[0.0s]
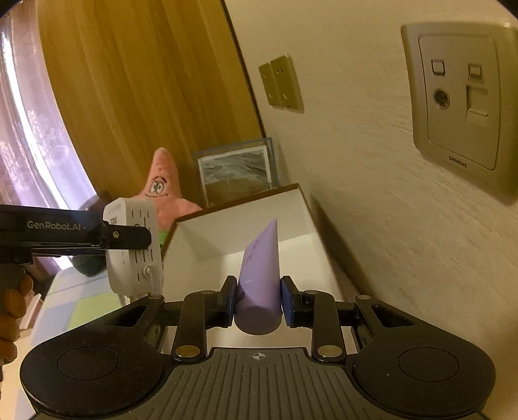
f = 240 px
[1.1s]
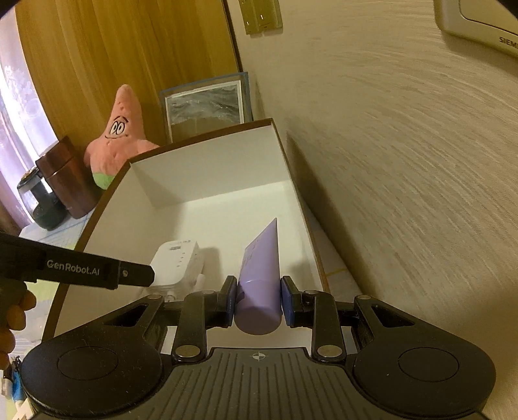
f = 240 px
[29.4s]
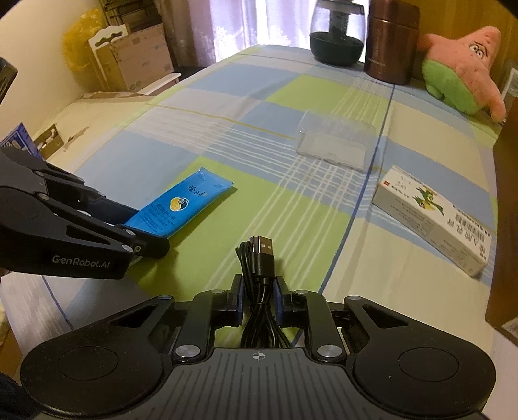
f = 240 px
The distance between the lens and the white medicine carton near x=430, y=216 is 16.4 cm.
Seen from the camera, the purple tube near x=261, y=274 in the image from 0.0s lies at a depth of 12.5 cm.
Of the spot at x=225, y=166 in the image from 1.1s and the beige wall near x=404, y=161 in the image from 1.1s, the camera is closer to the beige wall near x=404, y=161 in the image from 1.1s.
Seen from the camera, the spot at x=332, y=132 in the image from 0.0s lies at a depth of 26.7 cm.
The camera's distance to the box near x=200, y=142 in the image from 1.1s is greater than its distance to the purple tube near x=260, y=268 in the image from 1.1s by 21.9 cm.
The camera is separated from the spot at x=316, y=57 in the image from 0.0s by 21.4 cm.
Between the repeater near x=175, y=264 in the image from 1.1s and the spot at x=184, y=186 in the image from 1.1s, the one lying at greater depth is the spot at x=184, y=186 in the image from 1.1s.
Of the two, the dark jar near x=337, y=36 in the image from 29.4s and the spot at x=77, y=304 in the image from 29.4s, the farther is the dark jar near x=337, y=36 in the image from 29.4s.
